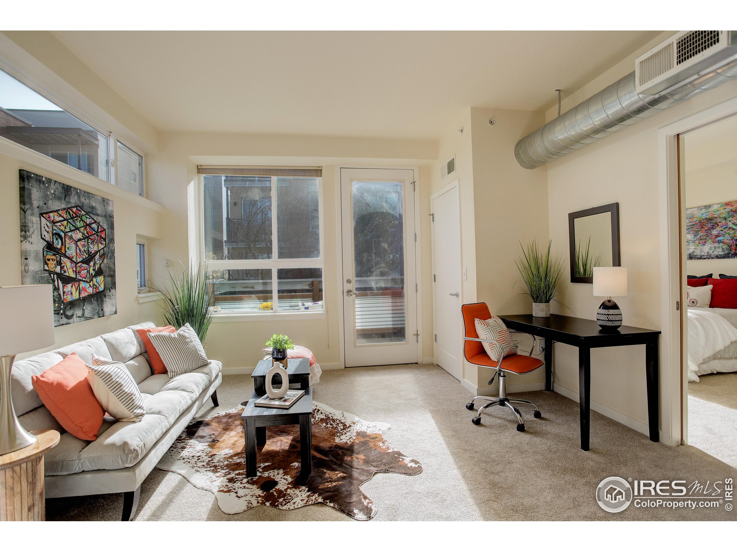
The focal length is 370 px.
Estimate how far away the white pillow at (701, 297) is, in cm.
439.1
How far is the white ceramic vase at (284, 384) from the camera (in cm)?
236.3
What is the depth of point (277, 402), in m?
2.307
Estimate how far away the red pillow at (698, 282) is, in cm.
459.8
